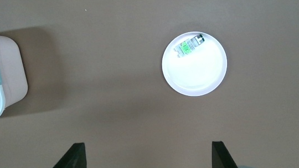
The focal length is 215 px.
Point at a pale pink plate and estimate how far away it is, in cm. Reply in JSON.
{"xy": [197, 76], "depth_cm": 62.8}
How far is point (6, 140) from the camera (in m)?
0.681
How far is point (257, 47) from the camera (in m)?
0.614
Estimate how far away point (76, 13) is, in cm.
62.1
